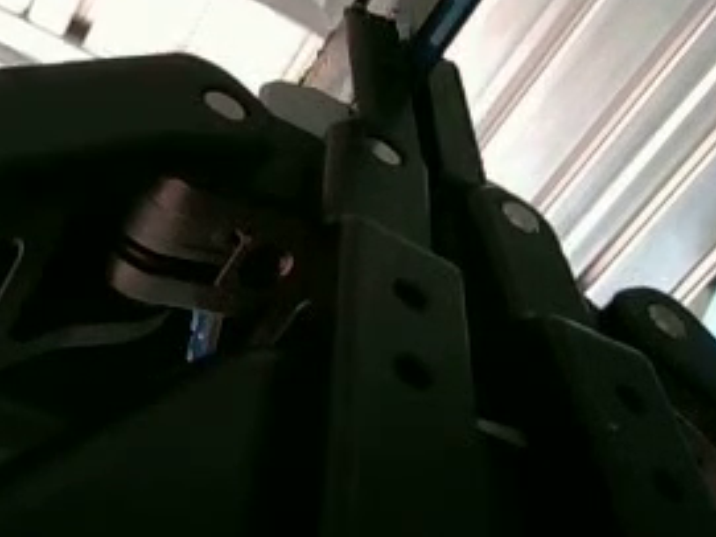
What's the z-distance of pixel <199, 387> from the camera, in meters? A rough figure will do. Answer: Around 0.08 meters.
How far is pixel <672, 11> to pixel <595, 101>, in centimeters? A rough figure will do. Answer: Approximately 4 centimeters.
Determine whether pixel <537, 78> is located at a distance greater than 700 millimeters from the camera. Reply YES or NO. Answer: NO
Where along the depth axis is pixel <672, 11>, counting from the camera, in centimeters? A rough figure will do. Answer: I'd say 39 centimeters.
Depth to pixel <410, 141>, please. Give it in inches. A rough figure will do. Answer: Close to 5 inches.
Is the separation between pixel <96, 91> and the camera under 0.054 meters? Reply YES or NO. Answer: NO
